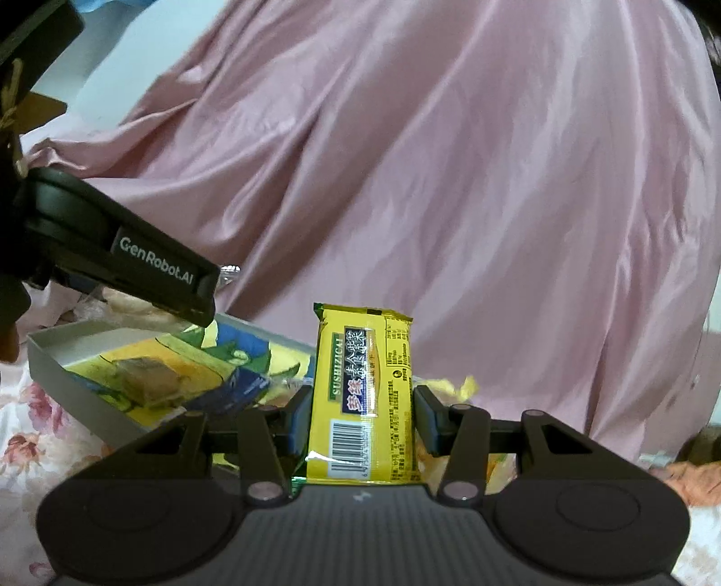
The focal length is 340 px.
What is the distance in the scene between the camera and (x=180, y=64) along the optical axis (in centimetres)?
32.6

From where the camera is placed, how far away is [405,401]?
0.428ft

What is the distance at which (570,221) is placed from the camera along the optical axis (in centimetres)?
39.3

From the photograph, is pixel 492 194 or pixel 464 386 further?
pixel 492 194

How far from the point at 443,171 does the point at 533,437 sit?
0.457 m

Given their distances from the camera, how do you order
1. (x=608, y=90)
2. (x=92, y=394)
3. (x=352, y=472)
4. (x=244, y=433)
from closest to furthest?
(x=244, y=433) → (x=352, y=472) → (x=92, y=394) → (x=608, y=90)

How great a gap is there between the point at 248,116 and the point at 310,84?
106 millimetres

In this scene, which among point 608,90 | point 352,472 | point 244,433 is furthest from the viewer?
point 608,90

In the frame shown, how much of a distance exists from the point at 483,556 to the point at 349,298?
0.441 m

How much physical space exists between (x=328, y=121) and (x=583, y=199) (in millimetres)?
368

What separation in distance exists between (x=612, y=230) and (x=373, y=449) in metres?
0.534

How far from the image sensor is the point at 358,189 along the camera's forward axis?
48.4 cm

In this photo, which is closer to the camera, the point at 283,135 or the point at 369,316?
the point at 369,316

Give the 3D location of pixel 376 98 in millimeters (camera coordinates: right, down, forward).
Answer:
(18, -295, 390)

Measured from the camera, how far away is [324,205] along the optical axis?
1.480 ft

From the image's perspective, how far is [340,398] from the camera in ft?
0.418

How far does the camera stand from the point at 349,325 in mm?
155

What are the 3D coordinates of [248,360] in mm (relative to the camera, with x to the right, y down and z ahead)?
(-127, 52, 352)

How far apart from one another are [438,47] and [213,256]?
47.0cm

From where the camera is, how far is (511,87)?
383mm

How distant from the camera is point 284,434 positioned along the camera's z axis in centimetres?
8.8

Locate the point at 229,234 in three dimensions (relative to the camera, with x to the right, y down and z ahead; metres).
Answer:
(-0.162, -0.095, 0.371)
